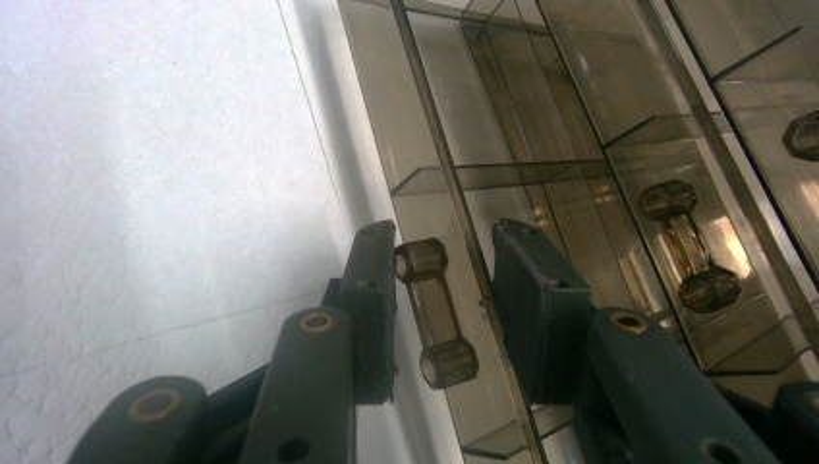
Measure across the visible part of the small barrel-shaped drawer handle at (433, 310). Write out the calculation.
True size ~ 3.1 cm
Endpoints: (413, 243), (455, 384)
Size in the image = sqrt((455 - 413)**2 + (384 - 243)**2) = 147 px
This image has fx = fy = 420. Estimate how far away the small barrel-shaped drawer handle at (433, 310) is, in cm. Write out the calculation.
Depth = focal length * true size / size in the image = 420 * 3.1 / 147 = 8.9 cm
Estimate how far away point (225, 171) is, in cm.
11.9
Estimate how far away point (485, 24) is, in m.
0.174
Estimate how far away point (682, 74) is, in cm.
10.6
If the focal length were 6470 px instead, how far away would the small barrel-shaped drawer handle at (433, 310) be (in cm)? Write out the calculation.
Depth = focal length * true size / size in the image = 6470 * 3.1 / 147 = 136.4 cm
